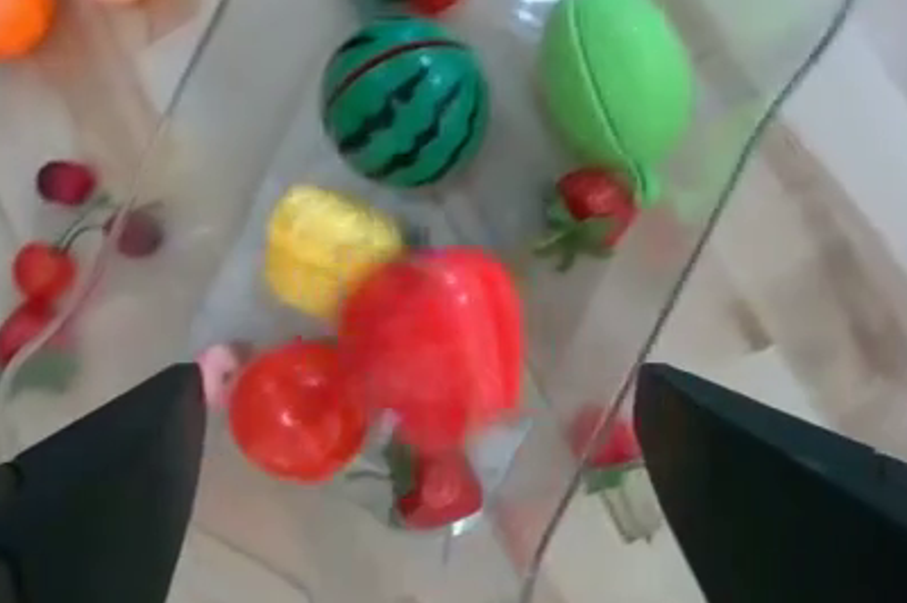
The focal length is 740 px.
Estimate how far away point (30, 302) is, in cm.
32.0
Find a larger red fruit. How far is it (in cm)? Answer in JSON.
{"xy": [431, 343], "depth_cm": 25.1}
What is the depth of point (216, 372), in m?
0.311
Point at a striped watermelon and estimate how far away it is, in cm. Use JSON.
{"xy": [402, 100], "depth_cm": 25.6}
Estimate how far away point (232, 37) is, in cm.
32.5
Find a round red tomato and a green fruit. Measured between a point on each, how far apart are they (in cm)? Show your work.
Round red tomato: pixel (295, 409), depth ≈ 27.3 cm
Green fruit: pixel (617, 80), depth ≈ 25.6 cm
Difference across the image ≈ 16.3 cm
Depth difference = 27.3 − 25.6 = 1.7 cm
Distance = √(difference across the image² + depth difference²) = √(16.3² + 1.7²) = 16.4 cm
